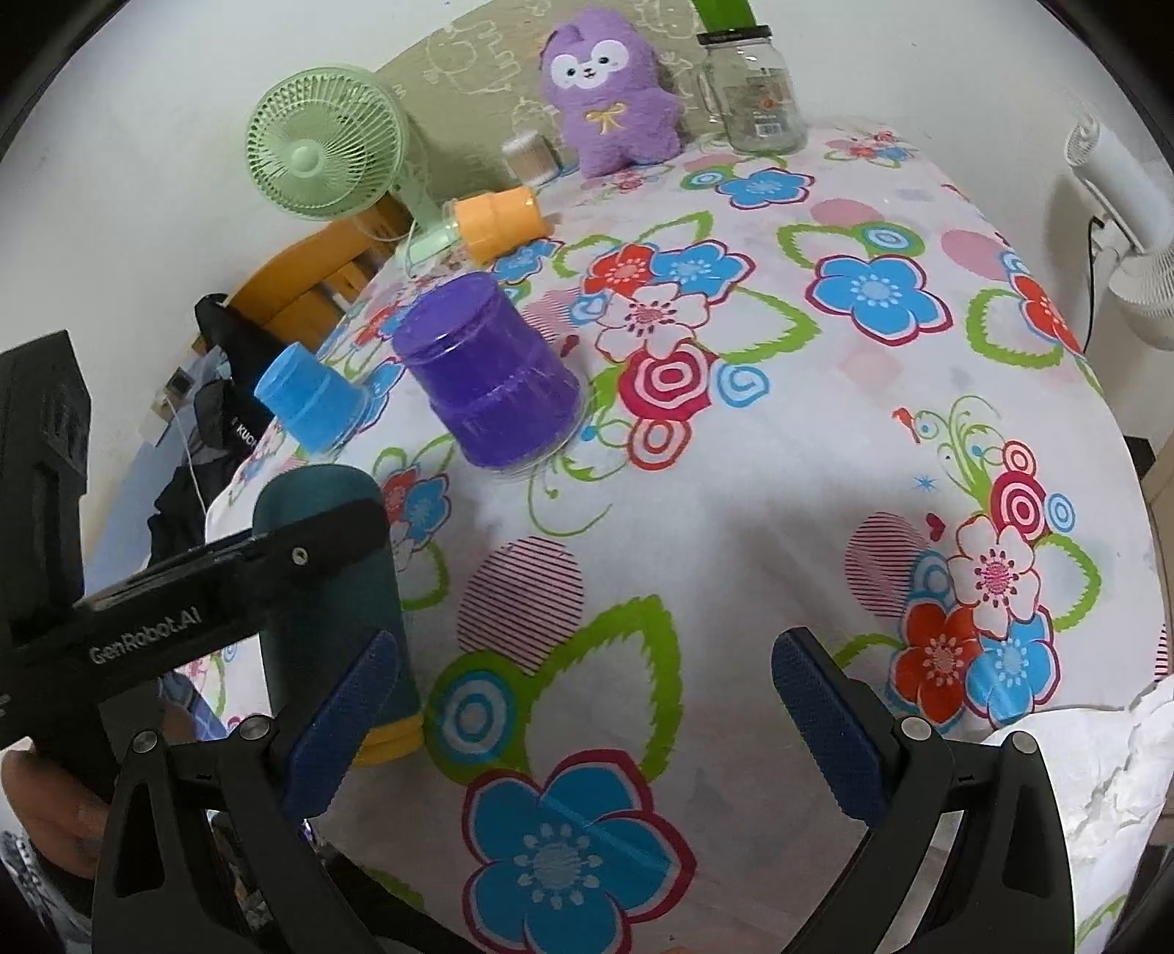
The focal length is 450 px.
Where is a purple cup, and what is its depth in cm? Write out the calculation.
Position in the image: (495, 382)
Edge pixels: (434, 409), (541, 336)
Apparent size = √((541 − 434)² + (409 − 336)²) = 130 px
Actual size ≈ 5.7 cm
Distance from the camera = focal length × actual size / apparent size = 450 × 5.7 / 130 = 19.7 cm
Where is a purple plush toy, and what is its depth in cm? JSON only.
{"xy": [625, 127], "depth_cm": 35.7}
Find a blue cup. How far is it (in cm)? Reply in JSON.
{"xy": [307, 395], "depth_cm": 28.2}
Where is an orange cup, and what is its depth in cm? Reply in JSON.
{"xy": [495, 223], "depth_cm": 33.9}
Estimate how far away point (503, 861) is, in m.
0.124
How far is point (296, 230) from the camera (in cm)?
63.6
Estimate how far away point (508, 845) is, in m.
0.127
